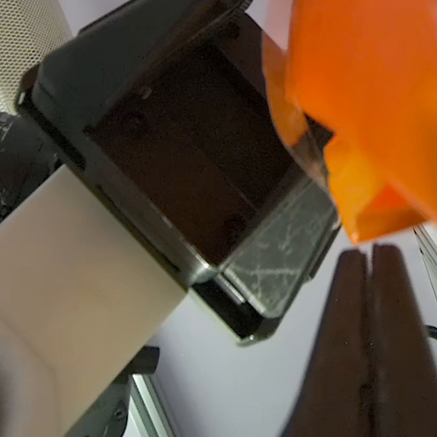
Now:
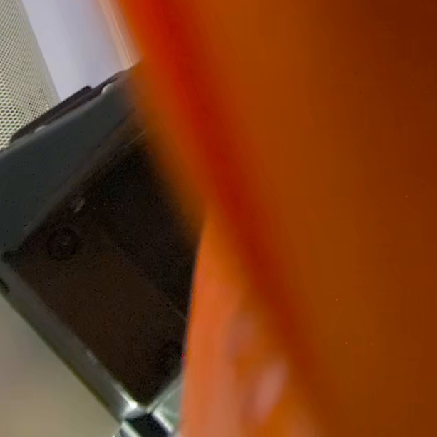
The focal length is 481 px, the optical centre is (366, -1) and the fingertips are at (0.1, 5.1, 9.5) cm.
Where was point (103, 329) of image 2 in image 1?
[175, 198]
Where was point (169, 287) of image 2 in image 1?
[230, 172]
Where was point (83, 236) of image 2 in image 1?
[151, 120]
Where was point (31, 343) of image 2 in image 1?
[101, 218]
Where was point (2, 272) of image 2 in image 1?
[82, 146]
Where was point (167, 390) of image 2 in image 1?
[237, 251]
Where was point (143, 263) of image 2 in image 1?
[207, 150]
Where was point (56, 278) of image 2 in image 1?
[131, 153]
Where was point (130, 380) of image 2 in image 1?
[200, 241]
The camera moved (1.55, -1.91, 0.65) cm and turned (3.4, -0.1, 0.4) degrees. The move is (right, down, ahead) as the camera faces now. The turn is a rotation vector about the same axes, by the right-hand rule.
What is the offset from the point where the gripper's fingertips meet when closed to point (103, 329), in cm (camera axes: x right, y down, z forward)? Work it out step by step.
Same point in image 1: (175, 198)
Lens distortion: small
Corrected for the turn = (175, 198) rotated by (-3.4, 0.1, -0.4) degrees = (172, 234)
Shift in y = 234 - 329 = -95 px
Pixels from centre = 234 - (-1) = 235 px
Depth = (focal length × move down - pixels from centre × move ahead) / shift = (481 × (-1.91) - 235 × 0.65) / (-95) = (-918.71 - 152.75) / (-95) = -1071.46 / (-95) = 11.3 cm
Right of the camera ≈ -6.2 cm
Down from the camera ≈ 7.3 cm
From the fingertips = (right, down, depth) - fingertips = (-6.2, 7.3, 11.3) - (0.1, 5.1, 9.5) = (-6.3, 2.2, 1.8) cm
Between the fingers? no
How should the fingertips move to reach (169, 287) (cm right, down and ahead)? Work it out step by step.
Same point in image 1: (230, 172)
Lens distortion: small
Corrected for the turn = (230, 172) rotated by (-3.4, 0.1, -0.4) degrees = (229, 206)
Shift in y = 206 - 287 = -81 px
Pixels from centre = 206 - (-1) = 207 px
Depth = (focal length × move down - pixels from centre × move ahead) / shift = (481 × (-1.91) - 207 × 0.65) / (-81) = (-918.71 - 134.55) / (-81) = -1053.26 / (-81) = 13.0 cm
Right of the camera ≈ -5.3 cm
Down from the camera ≈ 7.3 cm
From the fingertips = (right, down, depth) - fingertips = (-5.3, 7.3, 13.0) - (0.1, 5.1, 9.5) = (-5.4, 2.2, 3.5) cm
Between the fingers? no
